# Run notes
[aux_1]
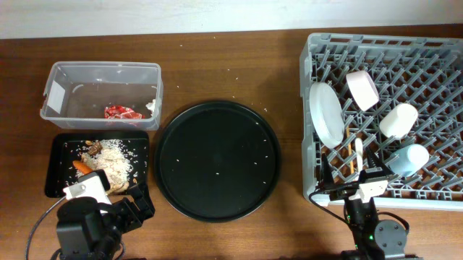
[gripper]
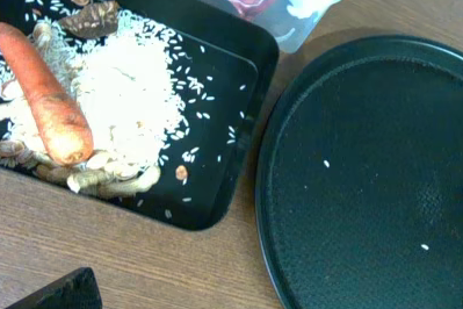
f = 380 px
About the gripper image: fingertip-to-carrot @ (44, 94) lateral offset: Left 169 millimetres
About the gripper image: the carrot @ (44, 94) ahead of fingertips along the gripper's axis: 183 millimetres
